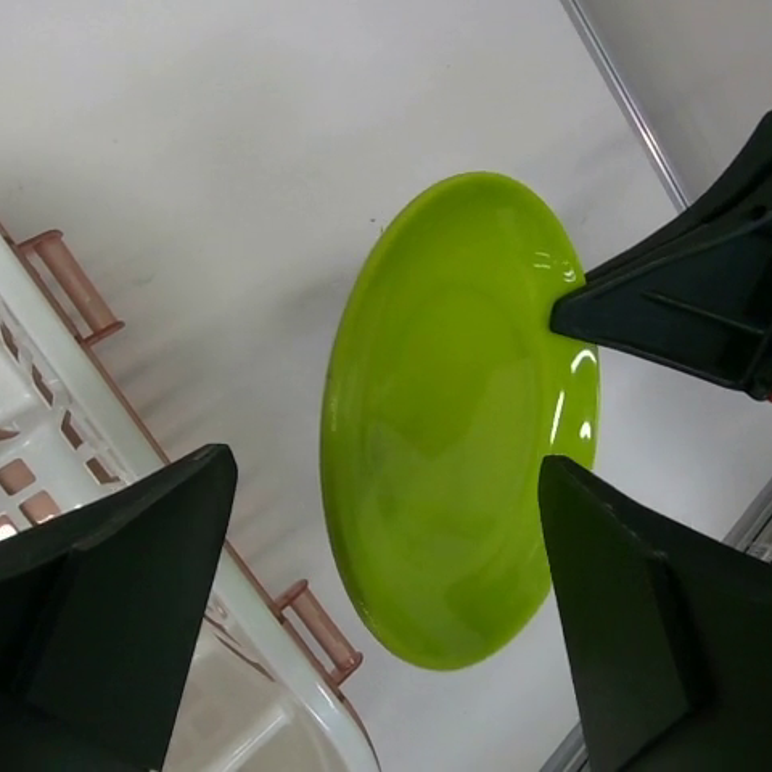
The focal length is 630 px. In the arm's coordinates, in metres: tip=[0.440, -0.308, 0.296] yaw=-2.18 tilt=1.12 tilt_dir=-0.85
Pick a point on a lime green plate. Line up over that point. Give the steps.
Lime green plate: pixel (452, 386)
Where the gripper would land: (365, 464)
Gap right in the picture ≈ 0.040 m
Gap up in the picture ≈ 0.028 m
Picture right, in the arm's axes = (cos(yaw), sin(yaw)) = (cos(-2.18), sin(-2.18)) = (-0.572, -0.820)
Picture up, in the arm's axes = (-sin(yaw), cos(yaw)) = (0.820, -0.572)
Move = gap right × picture right + gap up × picture up = 0.040 × (-0.572, -0.820) + 0.028 × (0.820, -0.572) = (0.000, -0.049) m
Goal = tip + move = (0.440, -0.308) + (0.000, -0.049) = (0.440, -0.357) m
Length of the move = √(0.000² + (-0.049)²) = 0.049 m
Lined up before moving (within 0.02 m)? 0.049 ≥ 0.02, so no
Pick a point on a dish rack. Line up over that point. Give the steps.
Dish rack: pixel (16, 430)
Where the gripper would land: (365, 464)
Gap right in the picture ≈ -0.104 m
Gap up in the picture ≈ 0.027 m
Picture right, in the arm's axes = (cos(yaw), sin(yaw)) = (cos(-2.18), sin(-2.18)) = (-0.572, -0.820)
Picture up, in the arm's axes = (-sin(yaw), cos(yaw)) = (0.820, -0.572)
Move = gap right × picture right + gap up × picture up = -0.104 × (-0.572, -0.820) + 0.027 × (0.820, -0.572) = (0.082, 0.070) m
Goal = tip + move = (0.440, -0.308) + (0.082, 0.070) = (0.522, -0.238) m
Length of the move = √(0.082² + 0.070²) = 0.108 m
Lined up before moving (within 0.02 m)? 0.108 ≥ 0.02, so no
